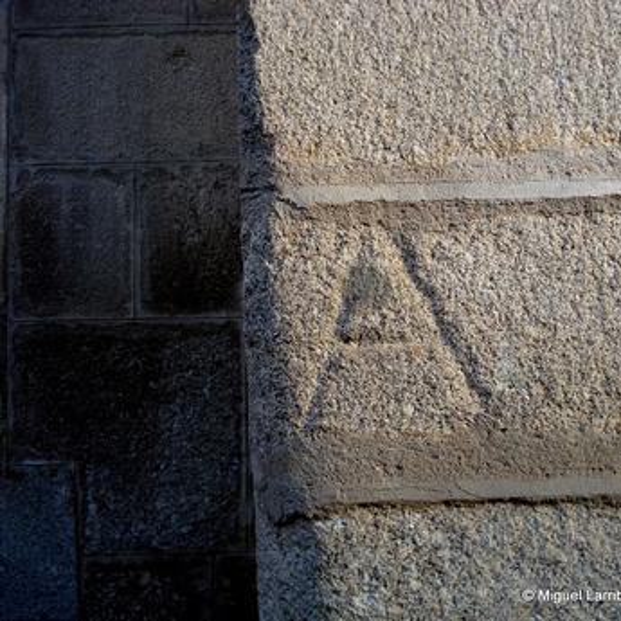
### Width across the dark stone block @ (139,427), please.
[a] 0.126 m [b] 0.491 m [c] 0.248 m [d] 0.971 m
[b]

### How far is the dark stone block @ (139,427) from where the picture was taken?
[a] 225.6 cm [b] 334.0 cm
[a]

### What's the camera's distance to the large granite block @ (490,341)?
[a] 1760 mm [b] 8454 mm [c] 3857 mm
[a]

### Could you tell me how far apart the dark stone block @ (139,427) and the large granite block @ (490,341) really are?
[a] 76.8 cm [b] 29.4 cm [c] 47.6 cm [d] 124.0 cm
[a]

